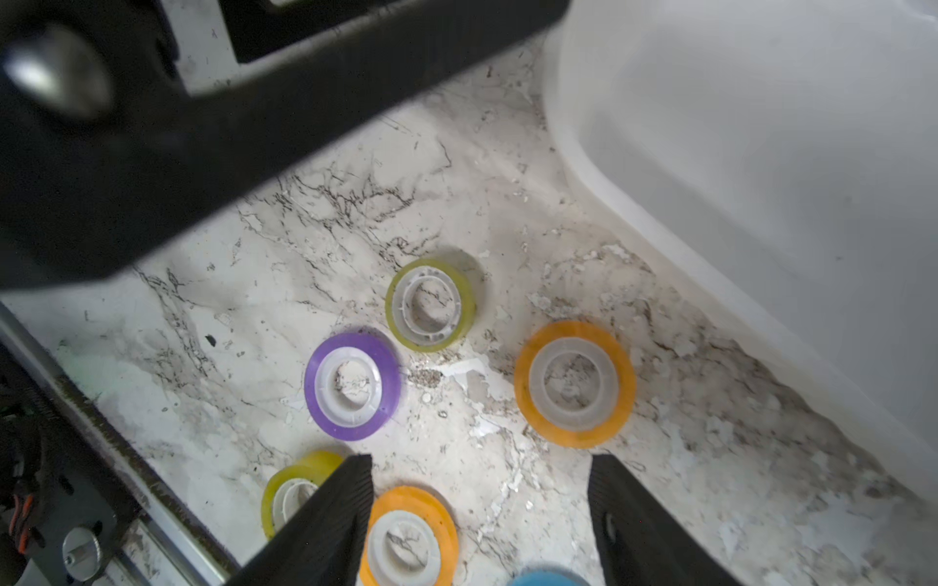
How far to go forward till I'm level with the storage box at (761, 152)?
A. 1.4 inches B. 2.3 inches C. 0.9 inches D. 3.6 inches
D
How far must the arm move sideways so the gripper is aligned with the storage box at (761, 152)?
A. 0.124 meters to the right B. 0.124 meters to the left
A
